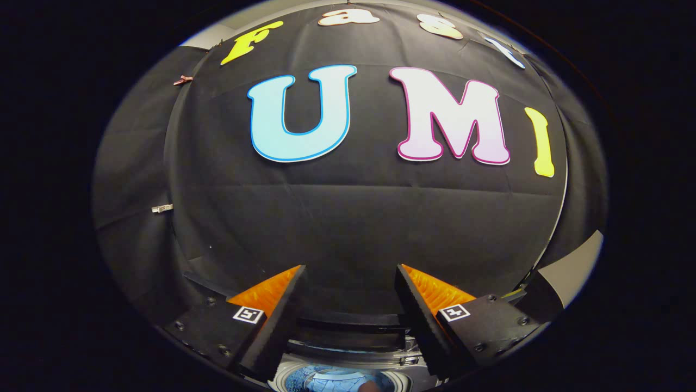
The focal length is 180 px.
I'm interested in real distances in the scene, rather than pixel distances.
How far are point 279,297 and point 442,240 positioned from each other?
448 mm

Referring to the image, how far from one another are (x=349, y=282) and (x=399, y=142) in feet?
1.508

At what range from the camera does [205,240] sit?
1.663 ft

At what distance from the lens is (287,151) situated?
415 mm

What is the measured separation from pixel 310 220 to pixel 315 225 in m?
0.020

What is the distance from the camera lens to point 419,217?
42.5 centimetres

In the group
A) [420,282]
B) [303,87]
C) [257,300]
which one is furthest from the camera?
[303,87]

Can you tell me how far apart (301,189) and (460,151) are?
0.422m

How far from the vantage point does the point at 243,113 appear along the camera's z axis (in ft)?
1.299

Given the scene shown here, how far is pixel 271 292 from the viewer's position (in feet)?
0.323

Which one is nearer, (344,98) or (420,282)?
(420,282)

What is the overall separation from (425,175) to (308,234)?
34.6 cm

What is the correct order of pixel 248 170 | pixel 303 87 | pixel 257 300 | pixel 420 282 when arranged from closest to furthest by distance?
pixel 257 300, pixel 420 282, pixel 303 87, pixel 248 170

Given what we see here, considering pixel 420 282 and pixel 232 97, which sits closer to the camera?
pixel 420 282

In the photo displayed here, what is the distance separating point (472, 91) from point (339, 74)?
38.4 cm

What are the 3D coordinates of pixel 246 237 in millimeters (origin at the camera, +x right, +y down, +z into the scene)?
(-334, 122, 482)

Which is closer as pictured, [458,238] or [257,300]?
[257,300]

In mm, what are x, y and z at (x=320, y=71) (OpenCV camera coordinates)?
(-88, -416, 354)

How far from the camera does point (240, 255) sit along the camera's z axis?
502 millimetres

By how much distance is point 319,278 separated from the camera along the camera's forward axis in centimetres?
48.7

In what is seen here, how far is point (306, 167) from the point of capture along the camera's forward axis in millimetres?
422

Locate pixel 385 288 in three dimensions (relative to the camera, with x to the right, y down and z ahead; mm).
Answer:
(99, 293, 475)

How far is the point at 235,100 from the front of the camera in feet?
1.266
